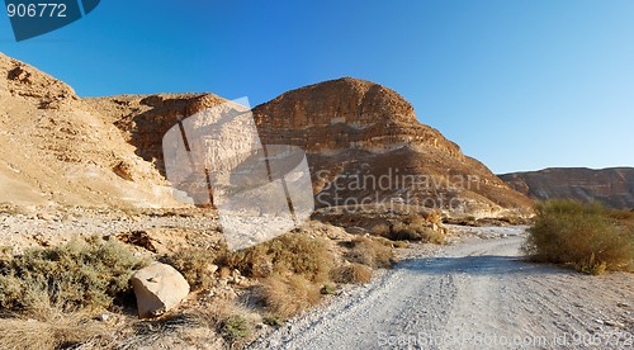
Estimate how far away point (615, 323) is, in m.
4.20
